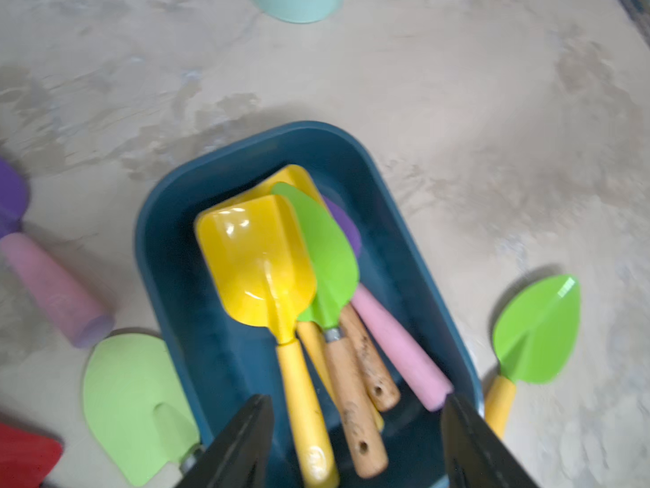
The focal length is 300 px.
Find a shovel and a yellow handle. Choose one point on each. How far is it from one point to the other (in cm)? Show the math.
Shovel: pixel (250, 237), depth: about 20.6 cm
Yellow handle: pixel (315, 453), depth: about 20.4 cm
Offset in the image plane: about 14.6 cm
Depth offset = 20.6 - 20.4 = 0.2 cm
Total distance = sqrt(offset in the image plane^2 + depth offset^2) = sqrt(14.6^2 + 0.2^2) = 14.6 cm
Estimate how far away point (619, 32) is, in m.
0.368
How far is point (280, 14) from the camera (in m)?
0.288
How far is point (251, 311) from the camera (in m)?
0.210
